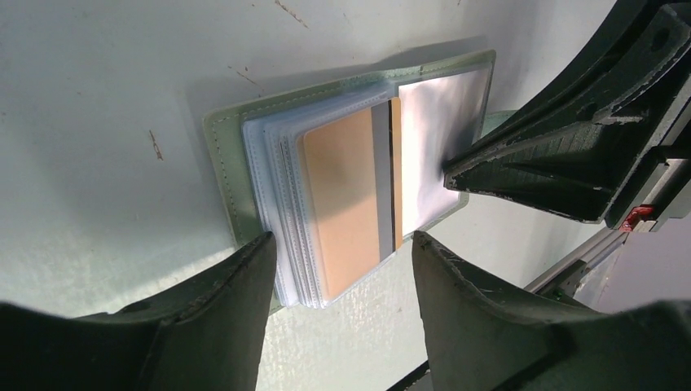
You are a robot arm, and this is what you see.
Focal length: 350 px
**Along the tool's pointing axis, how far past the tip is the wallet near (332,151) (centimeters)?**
2 cm.

